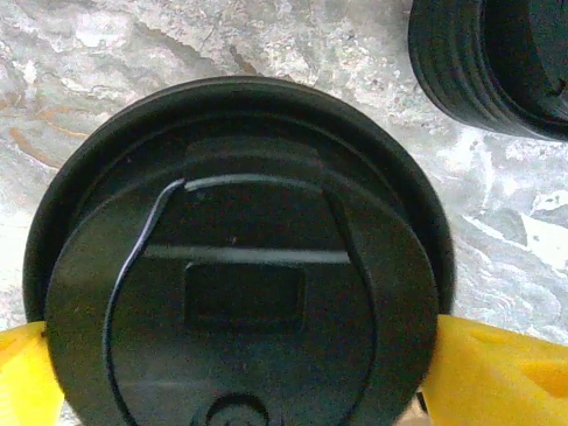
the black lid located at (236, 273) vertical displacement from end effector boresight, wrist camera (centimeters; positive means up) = +2
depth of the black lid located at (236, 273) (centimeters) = 8
